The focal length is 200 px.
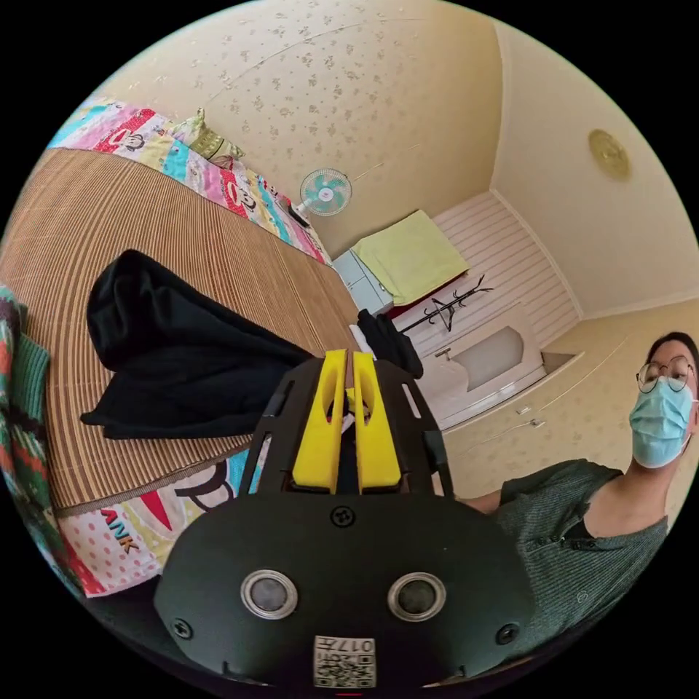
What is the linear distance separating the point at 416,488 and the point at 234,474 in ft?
0.951

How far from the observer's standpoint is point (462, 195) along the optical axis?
1.976 meters

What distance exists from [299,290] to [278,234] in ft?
1.236

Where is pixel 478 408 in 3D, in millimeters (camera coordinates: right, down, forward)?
(1552, 630, 2187)

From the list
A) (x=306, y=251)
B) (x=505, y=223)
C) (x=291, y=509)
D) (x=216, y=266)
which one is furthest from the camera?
(x=505, y=223)

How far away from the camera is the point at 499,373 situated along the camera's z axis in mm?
2048

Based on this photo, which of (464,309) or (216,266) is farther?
(464,309)

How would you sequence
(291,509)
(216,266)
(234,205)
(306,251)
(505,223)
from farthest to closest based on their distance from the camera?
(505,223) > (306,251) > (234,205) > (216,266) > (291,509)

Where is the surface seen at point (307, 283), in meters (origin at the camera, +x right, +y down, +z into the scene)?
(-0.194, -0.321, 0.863)

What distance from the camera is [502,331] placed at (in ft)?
6.599

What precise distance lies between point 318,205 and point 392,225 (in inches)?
48.93

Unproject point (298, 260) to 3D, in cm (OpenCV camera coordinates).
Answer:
(-25.3, -46.0, 90.6)

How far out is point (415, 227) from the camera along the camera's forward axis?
2051 millimetres

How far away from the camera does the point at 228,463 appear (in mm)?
244

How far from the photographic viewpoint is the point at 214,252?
1.434ft

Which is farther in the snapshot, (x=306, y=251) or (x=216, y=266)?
(x=306, y=251)

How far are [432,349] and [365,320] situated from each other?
5.259 feet

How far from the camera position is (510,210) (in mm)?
1864

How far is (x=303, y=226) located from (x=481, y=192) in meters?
2.688

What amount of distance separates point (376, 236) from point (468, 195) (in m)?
1.557

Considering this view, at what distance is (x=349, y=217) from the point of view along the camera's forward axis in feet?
5.860

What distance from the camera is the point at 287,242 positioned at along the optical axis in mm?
901

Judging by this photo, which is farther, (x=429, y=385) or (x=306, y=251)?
(x=429, y=385)
